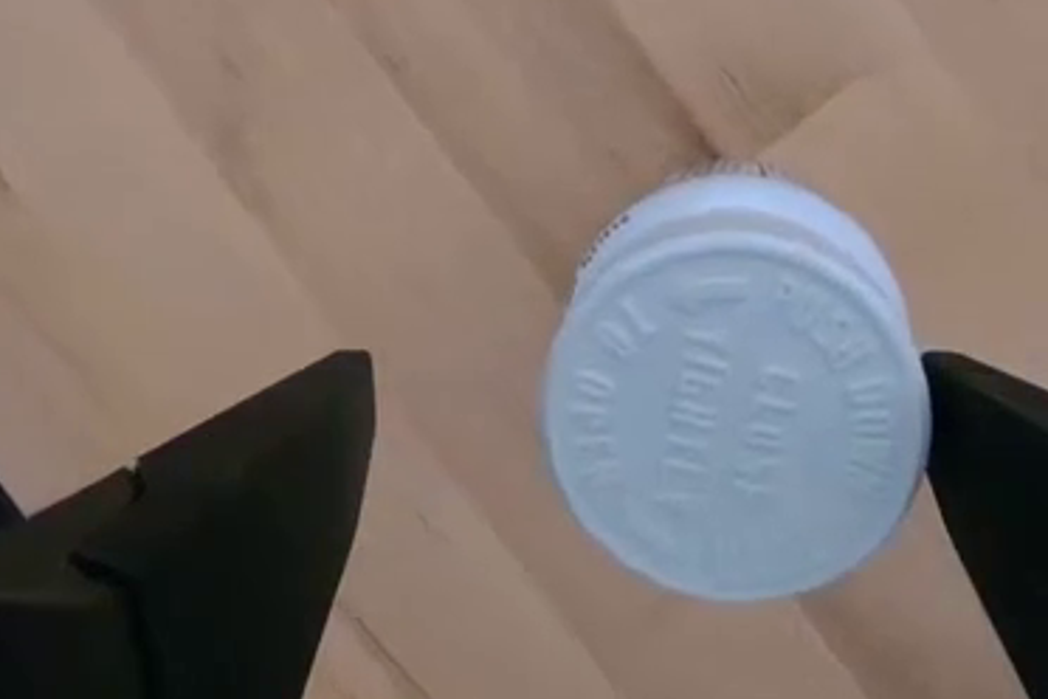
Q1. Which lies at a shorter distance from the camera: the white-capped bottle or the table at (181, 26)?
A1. The white-capped bottle

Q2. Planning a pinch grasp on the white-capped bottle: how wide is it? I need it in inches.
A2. Approx. 1.6 inches

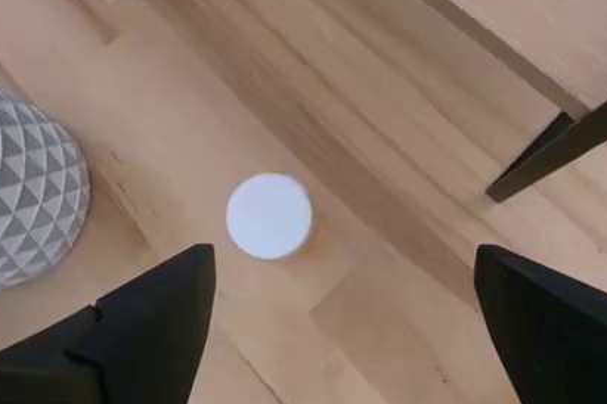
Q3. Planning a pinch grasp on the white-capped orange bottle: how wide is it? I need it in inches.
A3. Approx. 1.8 inches

